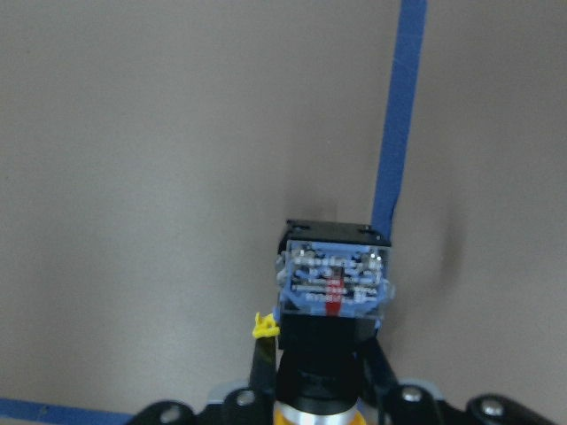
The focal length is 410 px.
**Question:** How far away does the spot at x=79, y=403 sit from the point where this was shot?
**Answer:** 7.3 inches

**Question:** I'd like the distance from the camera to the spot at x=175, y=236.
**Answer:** 6.7 inches

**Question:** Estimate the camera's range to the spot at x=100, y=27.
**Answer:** 6.3 inches

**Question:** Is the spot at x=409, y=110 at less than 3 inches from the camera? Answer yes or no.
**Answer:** no

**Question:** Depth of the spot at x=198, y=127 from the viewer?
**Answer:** 6.4 inches

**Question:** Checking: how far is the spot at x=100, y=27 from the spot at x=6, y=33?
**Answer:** 1.5 inches

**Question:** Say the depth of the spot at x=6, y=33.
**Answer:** 6.4 inches

